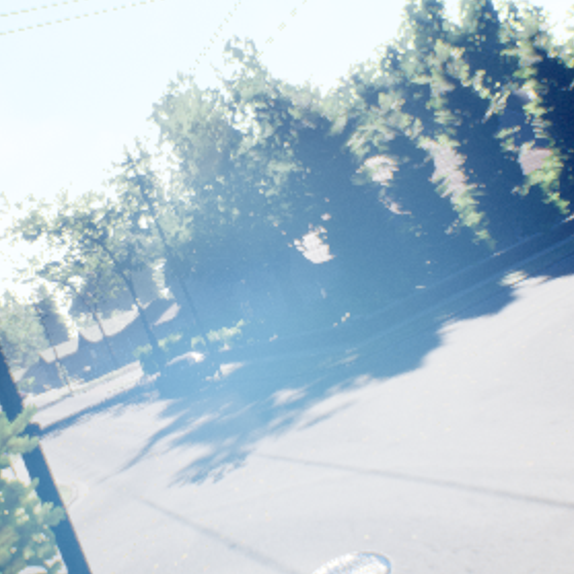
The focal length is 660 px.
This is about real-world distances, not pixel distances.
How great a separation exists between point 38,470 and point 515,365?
37.6 ft

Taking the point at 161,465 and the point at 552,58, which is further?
the point at 552,58

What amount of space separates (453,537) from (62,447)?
26.0 metres

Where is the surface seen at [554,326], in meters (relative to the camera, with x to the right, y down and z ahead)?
(6.39, 0.93, 17.25)

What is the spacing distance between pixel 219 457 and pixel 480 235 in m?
18.6

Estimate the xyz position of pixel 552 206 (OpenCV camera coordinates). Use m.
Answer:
(12.27, -3.86, 33.22)

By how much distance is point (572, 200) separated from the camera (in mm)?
36772

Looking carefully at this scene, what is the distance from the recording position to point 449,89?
1327 inches

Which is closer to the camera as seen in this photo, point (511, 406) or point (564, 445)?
point (564, 445)

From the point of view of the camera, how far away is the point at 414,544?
28.9 ft

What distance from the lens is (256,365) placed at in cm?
3167

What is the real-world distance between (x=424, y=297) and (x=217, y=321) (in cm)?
3310

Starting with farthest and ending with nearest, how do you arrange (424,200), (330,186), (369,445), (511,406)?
(424,200), (330,186), (369,445), (511,406)

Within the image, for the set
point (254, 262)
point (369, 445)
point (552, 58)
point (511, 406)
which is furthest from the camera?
point (552, 58)

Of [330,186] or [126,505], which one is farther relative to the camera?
[330,186]

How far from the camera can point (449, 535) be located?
28.6 ft

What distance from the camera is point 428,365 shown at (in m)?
18.2

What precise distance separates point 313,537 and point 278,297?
42003 millimetres

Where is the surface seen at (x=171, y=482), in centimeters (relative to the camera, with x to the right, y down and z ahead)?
(-298, 490, 1641)

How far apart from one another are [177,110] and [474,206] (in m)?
15.1

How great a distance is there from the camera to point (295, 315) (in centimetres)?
3125

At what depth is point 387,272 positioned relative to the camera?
93.1 ft

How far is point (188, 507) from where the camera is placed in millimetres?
13896
